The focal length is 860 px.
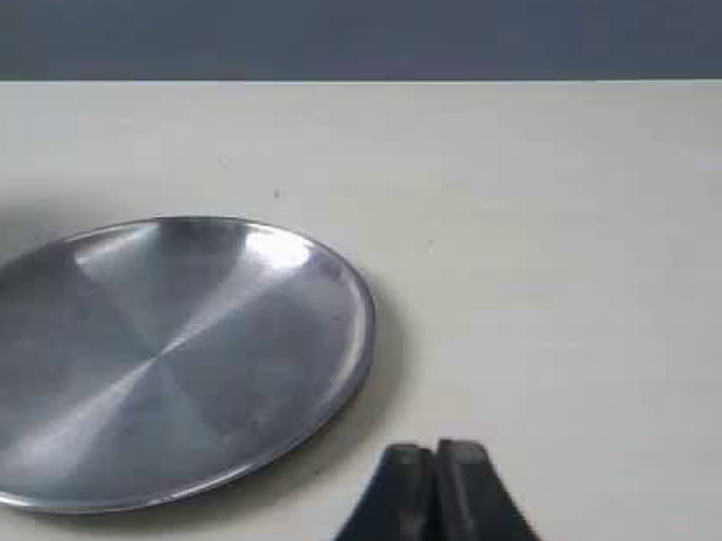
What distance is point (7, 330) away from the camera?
1.372 ft

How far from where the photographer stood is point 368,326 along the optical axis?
397 millimetres

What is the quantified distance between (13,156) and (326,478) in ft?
1.177

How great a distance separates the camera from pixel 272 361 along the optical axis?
39.9 centimetres

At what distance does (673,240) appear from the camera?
1.563 ft

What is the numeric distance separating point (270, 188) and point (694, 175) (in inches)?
10.58

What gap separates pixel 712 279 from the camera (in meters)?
0.445

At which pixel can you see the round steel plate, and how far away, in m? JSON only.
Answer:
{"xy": [144, 363], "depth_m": 0.404}

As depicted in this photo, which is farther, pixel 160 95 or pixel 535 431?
pixel 160 95

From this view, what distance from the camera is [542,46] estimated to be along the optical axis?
3.010 feet

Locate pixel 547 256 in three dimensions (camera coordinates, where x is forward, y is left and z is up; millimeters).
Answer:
(470, -103, 8)

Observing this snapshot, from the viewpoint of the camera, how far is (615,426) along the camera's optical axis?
36.1cm

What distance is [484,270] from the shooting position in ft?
1.510

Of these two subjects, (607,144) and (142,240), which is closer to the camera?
(142,240)

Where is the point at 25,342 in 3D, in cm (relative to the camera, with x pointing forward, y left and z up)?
(41.4, 15.3, -3.3)

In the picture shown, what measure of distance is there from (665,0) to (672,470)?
0.698 meters

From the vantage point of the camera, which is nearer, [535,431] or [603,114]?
[535,431]

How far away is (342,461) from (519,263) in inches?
6.61
